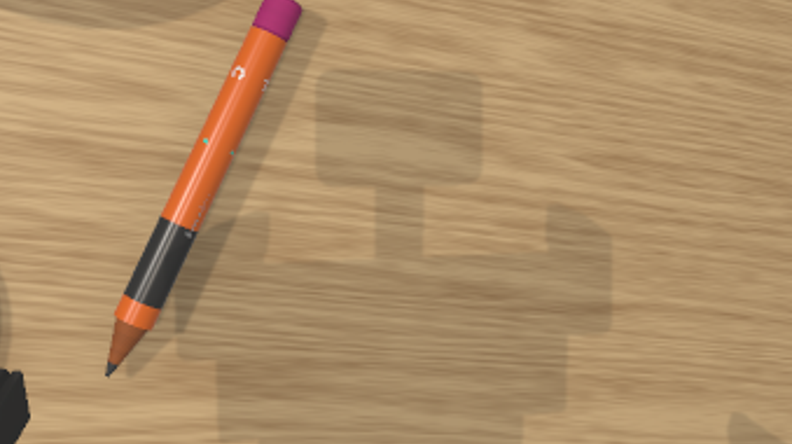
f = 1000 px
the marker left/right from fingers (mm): 71 to the left
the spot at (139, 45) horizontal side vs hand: left
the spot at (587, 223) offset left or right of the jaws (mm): 55 to the right
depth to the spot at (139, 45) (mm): 309
